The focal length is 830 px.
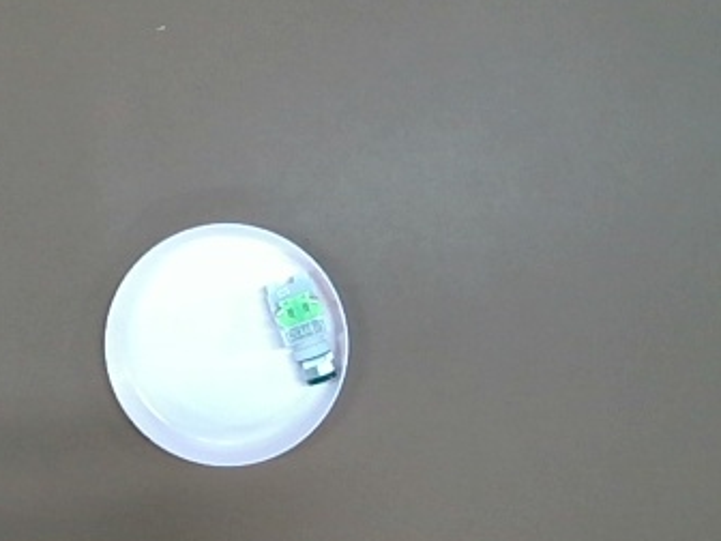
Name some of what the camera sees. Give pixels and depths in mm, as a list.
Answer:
- pink plate (192, 353): 628 mm

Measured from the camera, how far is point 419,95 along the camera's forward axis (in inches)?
25.88

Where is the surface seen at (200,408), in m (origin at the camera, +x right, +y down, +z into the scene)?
(-0.124, 0.107, 0.628)

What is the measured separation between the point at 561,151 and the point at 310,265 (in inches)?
8.35

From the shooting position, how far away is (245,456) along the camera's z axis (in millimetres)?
623

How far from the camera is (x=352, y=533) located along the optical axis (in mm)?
647

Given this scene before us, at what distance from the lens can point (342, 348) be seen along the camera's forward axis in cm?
63.4

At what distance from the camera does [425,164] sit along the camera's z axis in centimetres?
65.7

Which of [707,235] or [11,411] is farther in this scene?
[707,235]

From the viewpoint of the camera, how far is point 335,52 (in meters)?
0.650

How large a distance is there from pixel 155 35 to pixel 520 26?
0.912 feet

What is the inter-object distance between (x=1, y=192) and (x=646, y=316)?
0.510 metres

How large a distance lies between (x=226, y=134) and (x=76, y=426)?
25.5cm

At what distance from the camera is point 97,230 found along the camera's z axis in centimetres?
62.6

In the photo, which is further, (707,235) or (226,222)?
(707,235)

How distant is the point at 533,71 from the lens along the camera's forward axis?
2.191 ft

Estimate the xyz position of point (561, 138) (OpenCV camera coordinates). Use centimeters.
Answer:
(15.0, -10.0, 67.0)
